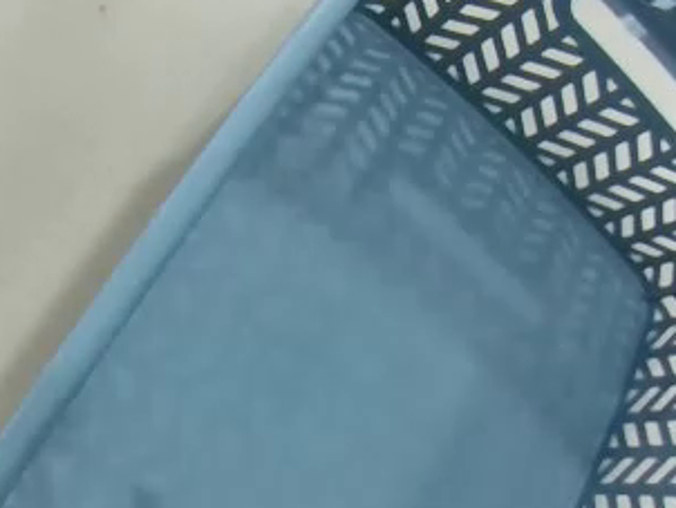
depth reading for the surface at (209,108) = 278 mm
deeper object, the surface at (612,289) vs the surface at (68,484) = The surface at (612,289)
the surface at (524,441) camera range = 307 mm
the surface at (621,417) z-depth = 334 mm
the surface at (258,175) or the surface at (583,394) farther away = The surface at (583,394)
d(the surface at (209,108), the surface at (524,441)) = 172 mm
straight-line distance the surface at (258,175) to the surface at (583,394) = 162 mm
